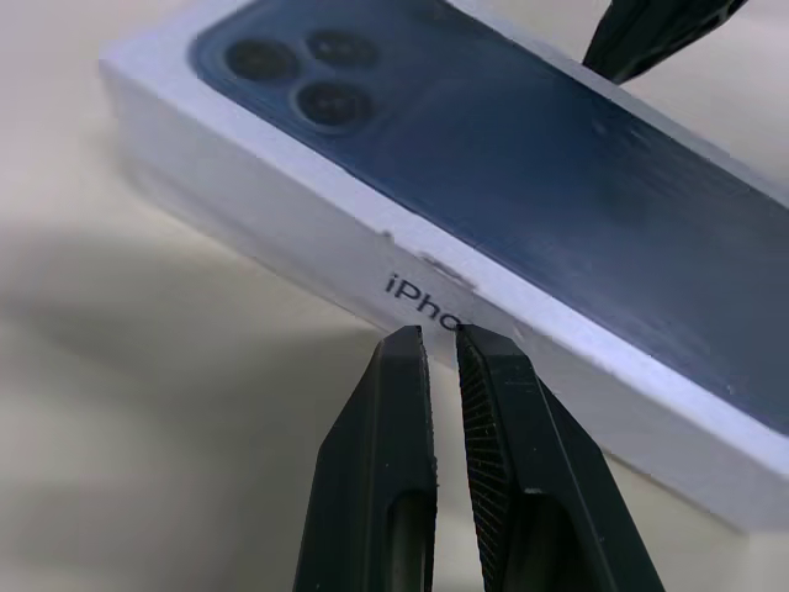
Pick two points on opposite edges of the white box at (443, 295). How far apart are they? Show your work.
Physical span ≈ 15.7 cm
Endpoints: (126, 40), (705, 507)
Span in pixels = √((705 − 126)² + (507 − 40)²) = 744 px
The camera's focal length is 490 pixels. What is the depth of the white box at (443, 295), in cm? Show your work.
Depth = focal length × physical span / span in pixels = 490 × 15.7 / 744 = 10.3 cm
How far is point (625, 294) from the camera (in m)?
0.095
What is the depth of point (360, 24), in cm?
11.0
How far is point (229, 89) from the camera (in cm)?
9.4
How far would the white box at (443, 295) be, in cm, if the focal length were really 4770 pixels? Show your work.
Depth = focal length × physical span / span in pixels = 4770 × 15.7 / 744 = 100.7 cm
